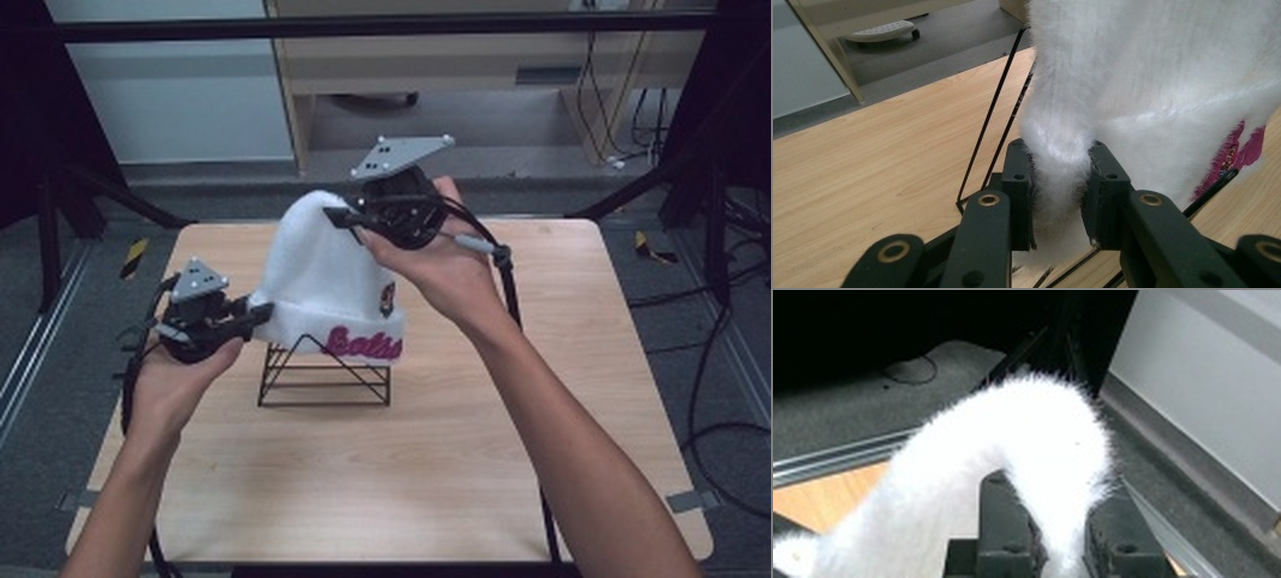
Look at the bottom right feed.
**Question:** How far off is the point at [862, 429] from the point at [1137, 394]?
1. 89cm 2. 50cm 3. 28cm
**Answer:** 1. 89cm

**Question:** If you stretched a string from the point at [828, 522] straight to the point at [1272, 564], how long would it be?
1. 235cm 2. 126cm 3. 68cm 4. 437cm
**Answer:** 2. 126cm

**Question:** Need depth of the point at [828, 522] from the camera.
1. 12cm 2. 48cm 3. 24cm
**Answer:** 2. 48cm

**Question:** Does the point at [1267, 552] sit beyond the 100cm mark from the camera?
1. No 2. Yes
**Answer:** 2. Yes

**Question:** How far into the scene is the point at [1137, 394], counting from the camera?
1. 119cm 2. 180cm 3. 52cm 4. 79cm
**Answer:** 2. 180cm

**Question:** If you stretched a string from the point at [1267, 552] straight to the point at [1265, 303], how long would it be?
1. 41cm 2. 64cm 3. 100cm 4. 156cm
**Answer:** 2. 64cm

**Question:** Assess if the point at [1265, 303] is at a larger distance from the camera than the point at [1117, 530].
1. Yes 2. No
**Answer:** 1. Yes

